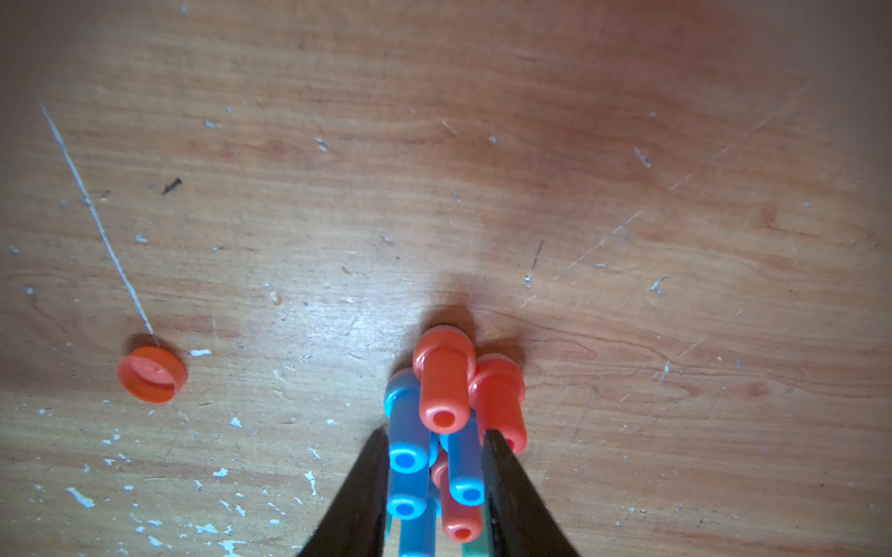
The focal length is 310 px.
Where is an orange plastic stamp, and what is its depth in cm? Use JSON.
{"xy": [444, 360], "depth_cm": 11.8}
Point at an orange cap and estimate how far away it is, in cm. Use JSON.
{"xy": [153, 376], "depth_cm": 14.9}
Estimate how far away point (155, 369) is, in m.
0.15
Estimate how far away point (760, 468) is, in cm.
16.7
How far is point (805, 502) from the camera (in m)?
0.18
